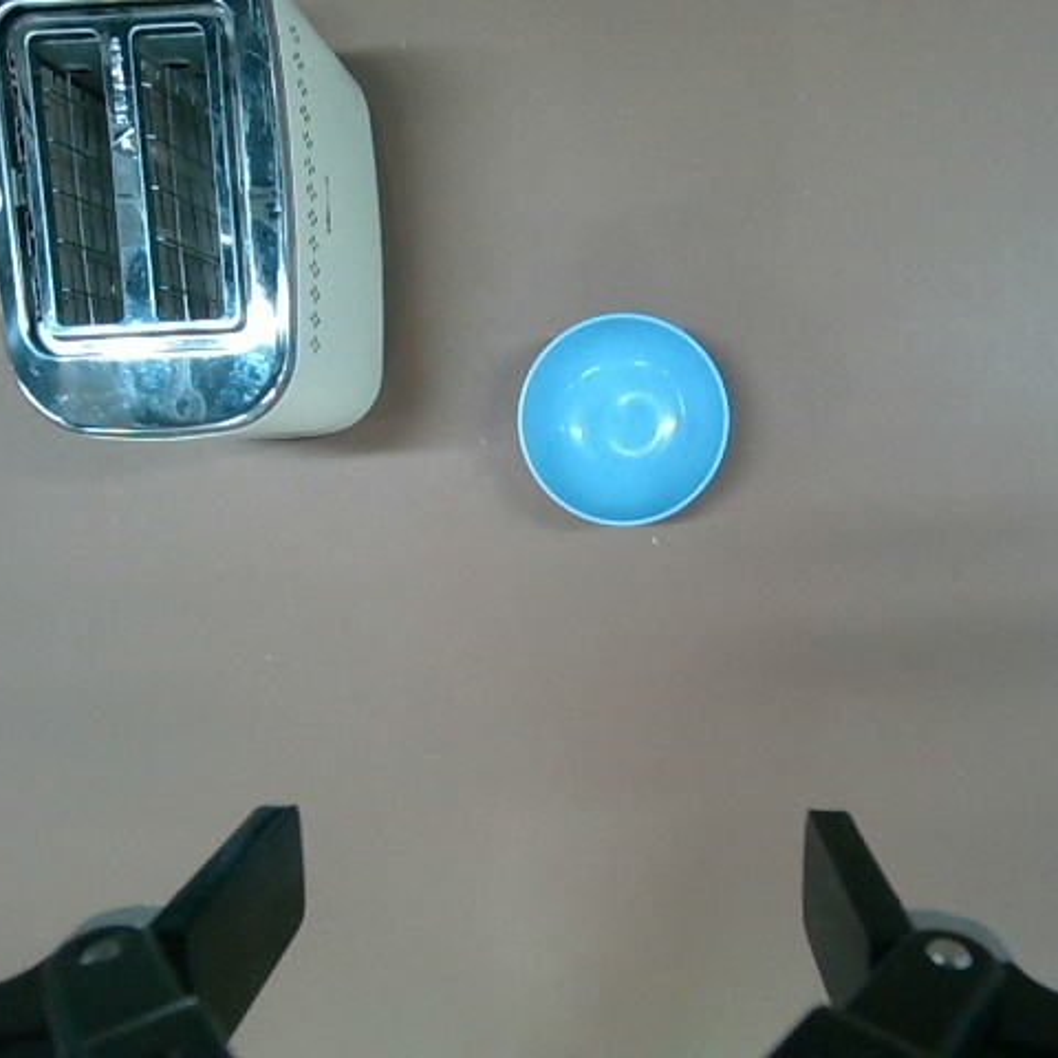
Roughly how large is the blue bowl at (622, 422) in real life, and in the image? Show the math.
Actual span: about 14.1 cm
Opposite edges: (516, 419), (730, 419)
Span in pixels = 730 - 516 = 214 px
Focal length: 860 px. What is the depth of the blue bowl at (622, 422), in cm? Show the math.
Depth = focal length * actual span / span in pixels = 860 * 14.1 / 214 = 56.7 cm
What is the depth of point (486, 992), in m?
0.645
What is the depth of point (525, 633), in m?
0.616
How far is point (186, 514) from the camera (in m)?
0.614
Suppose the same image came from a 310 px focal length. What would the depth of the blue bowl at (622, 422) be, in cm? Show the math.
Depth = focal length * actual span / span in pixels = 310 * 14.1 / 214 = 20.4 cm
